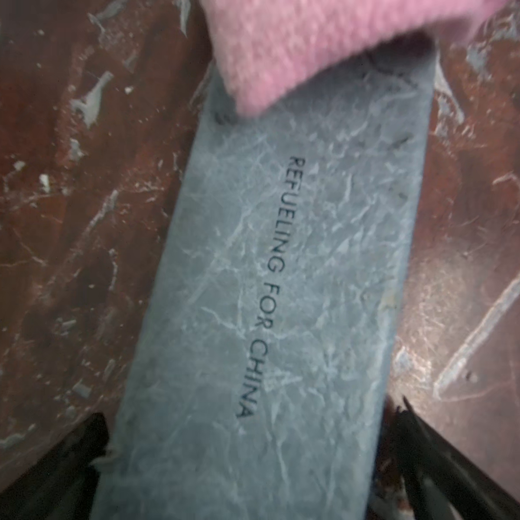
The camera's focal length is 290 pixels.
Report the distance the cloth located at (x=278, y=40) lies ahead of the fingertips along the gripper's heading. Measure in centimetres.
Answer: Approximately 1.6 centimetres
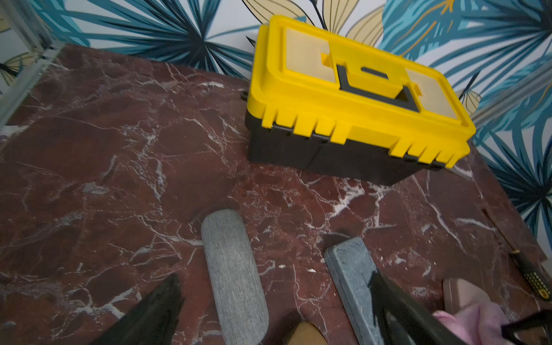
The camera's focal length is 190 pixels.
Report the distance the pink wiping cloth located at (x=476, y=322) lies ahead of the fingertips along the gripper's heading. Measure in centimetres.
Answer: Approximately 10.3 centimetres
